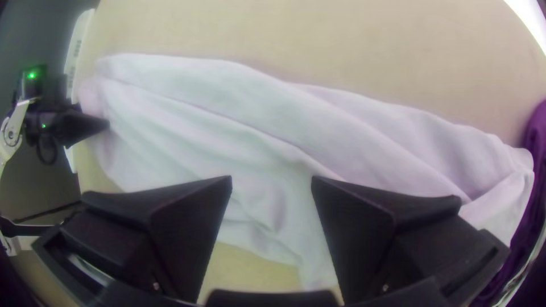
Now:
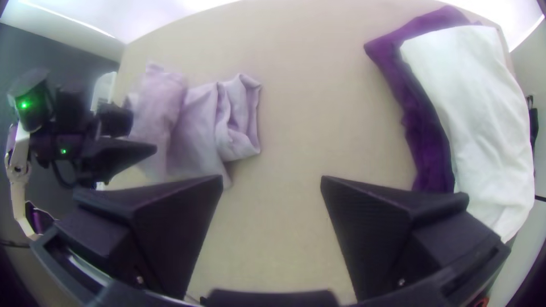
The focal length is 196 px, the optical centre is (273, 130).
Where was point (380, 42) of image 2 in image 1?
out of view
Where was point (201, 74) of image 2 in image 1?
[224, 31]
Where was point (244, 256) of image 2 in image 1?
out of view
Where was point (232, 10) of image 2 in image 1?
out of view
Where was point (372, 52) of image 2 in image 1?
out of view
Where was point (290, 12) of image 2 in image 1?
out of view
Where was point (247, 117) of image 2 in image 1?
hidden
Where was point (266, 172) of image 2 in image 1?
hidden
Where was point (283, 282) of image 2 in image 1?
out of view
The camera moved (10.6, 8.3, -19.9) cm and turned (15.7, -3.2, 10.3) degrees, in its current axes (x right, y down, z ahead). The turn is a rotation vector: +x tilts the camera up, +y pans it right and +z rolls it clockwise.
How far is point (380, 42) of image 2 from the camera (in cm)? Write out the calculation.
Same point in image 1: out of view, so can't triangulate
Depth ≈ 21.7 cm
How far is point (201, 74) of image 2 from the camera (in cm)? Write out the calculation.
Same point in image 1: (224, 31)
Lens distortion: too large to triangulate
Depth ≈ 38.2 cm
